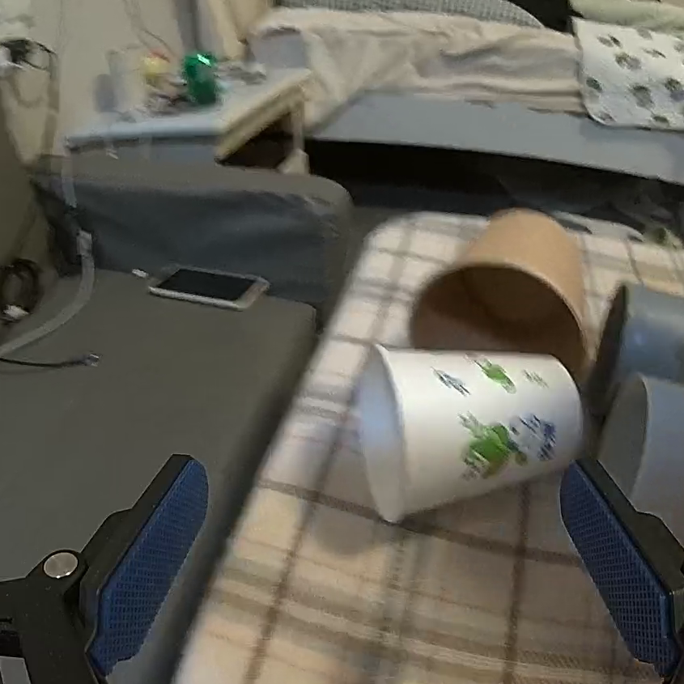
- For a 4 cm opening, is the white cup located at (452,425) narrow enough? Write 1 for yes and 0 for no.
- 0
